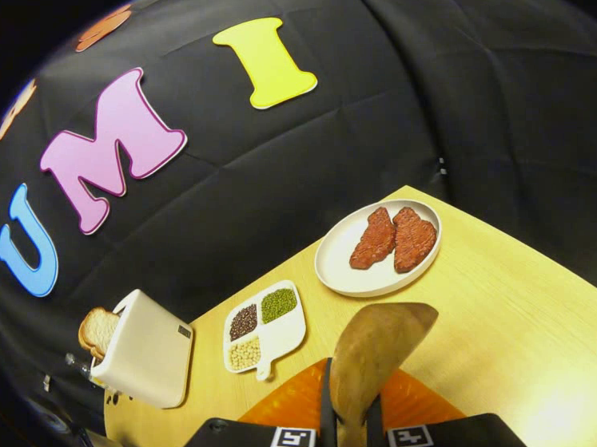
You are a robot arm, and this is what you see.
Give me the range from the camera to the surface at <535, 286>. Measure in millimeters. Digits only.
174
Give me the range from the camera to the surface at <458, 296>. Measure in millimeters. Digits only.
229
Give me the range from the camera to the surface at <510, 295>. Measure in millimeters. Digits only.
188
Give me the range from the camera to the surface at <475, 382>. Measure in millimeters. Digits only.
141
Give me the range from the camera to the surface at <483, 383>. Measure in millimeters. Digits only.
135
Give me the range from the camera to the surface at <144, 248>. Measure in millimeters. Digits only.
529
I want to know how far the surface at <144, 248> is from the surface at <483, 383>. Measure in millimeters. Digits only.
664
